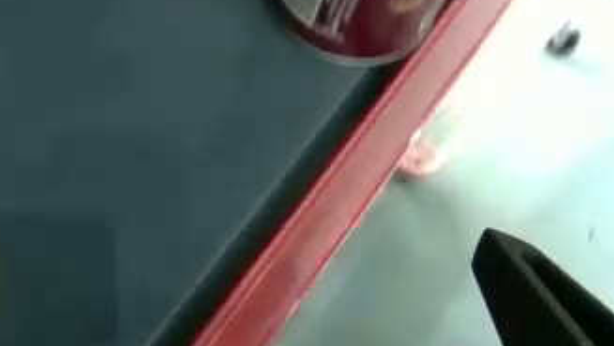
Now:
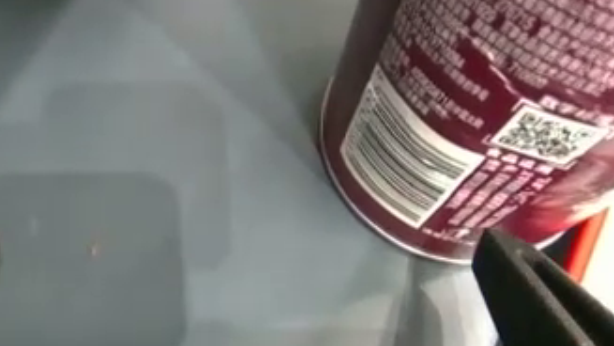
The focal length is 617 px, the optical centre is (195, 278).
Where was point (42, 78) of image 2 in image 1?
out of view
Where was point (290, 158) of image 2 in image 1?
out of view
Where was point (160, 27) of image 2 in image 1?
out of view
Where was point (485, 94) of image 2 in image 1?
out of view
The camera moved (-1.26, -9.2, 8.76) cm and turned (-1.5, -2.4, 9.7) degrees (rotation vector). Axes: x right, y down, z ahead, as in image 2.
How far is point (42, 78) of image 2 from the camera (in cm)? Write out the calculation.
In image 1: out of view, so can't triangulate
Depth ~ 16.5 cm
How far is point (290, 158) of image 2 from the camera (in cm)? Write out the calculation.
In image 1: out of view, so can't triangulate
Depth ~ 15.3 cm
